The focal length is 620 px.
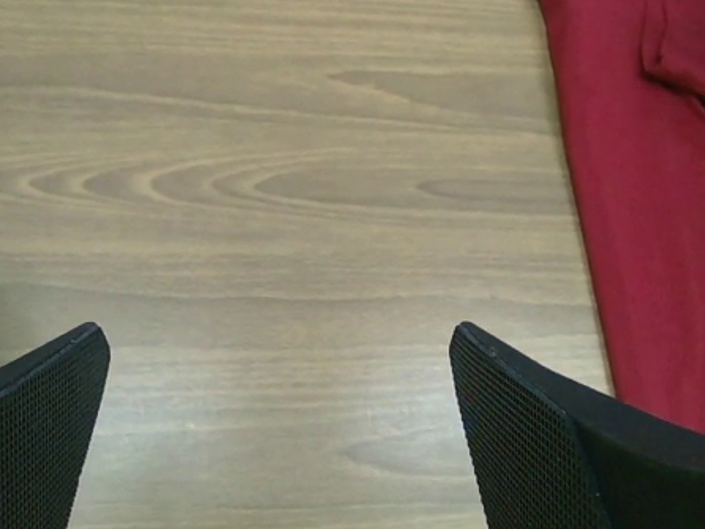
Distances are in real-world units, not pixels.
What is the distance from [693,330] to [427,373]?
16.0cm

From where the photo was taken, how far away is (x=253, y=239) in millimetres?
333

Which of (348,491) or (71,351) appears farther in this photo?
(348,491)

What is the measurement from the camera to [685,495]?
0.06 meters

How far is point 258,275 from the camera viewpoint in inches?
12.86

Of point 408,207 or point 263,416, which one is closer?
point 263,416

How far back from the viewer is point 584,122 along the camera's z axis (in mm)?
399

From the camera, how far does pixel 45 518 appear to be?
110mm

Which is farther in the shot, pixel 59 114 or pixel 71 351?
pixel 59 114

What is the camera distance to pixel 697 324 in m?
0.37

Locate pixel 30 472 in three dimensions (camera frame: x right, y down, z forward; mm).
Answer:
(-56, 37, 104)

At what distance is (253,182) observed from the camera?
0.34 m

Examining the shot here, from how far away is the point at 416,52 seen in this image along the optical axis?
15.76 inches

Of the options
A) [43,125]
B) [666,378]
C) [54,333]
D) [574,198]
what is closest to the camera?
[54,333]

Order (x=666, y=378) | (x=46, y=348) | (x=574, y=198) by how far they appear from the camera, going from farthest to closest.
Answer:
(x=574, y=198) > (x=666, y=378) > (x=46, y=348)

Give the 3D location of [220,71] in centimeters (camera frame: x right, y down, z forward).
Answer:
(-7.9, -11.5, 36.3)

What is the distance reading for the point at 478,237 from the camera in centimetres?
36.5

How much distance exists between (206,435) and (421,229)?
163mm

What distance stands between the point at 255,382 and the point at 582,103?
10.62 inches

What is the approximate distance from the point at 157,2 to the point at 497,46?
22.1 cm

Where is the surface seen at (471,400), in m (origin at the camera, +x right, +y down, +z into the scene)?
(0.026, 0.030, 0.137)

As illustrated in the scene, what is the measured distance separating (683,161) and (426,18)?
0.620 feet

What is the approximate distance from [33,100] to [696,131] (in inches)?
16.09
